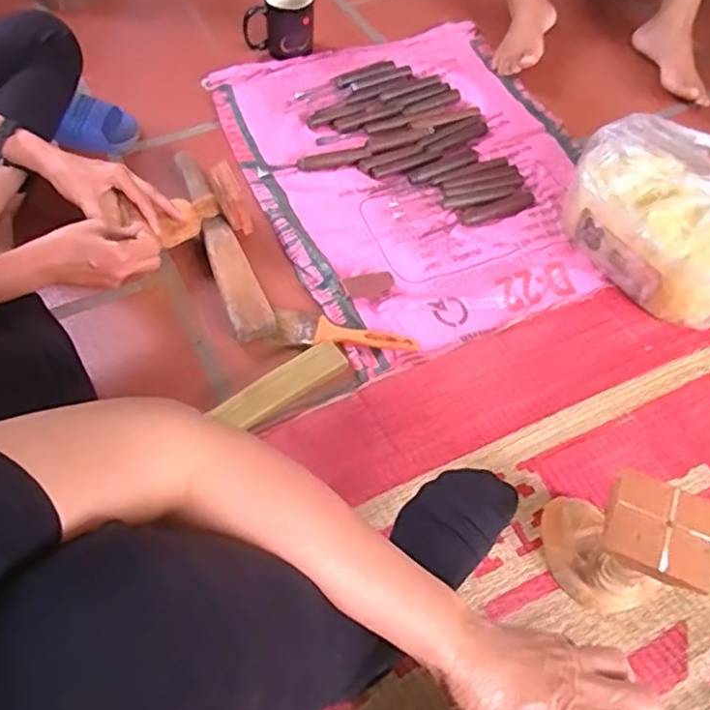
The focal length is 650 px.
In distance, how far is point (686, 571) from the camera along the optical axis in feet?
1.613

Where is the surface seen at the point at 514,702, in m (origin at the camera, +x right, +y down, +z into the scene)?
(0.092, 0.201, 0.392)

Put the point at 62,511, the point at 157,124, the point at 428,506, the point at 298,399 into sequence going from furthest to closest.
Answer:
the point at 157,124 → the point at 298,399 → the point at 428,506 → the point at 62,511

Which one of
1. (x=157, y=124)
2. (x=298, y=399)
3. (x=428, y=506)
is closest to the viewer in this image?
(x=428, y=506)

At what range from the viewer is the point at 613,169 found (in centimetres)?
79.5

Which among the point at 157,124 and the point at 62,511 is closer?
the point at 62,511

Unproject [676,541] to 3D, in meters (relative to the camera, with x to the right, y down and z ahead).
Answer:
(0.237, 0.137, 0.500)

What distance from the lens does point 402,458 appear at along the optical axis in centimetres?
69.9

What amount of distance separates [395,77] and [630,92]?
37.6 cm

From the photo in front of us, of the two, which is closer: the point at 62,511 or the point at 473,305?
the point at 62,511

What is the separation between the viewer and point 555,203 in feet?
2.966

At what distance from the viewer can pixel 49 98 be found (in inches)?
32.65

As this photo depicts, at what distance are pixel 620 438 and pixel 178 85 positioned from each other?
0.911m

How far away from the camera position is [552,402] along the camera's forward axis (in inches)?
29.21

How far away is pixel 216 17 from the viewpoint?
1.179 m

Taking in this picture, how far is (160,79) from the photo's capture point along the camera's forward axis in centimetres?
111.2

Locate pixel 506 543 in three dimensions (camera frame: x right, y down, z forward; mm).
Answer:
(148, 184, 657)

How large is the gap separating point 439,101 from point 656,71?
36.8 cm

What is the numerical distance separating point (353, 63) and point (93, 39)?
0.456m

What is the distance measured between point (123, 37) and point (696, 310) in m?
1.017

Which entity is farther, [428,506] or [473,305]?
[473,305]

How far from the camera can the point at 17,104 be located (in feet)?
2.653

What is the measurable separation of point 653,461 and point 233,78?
2.675ft
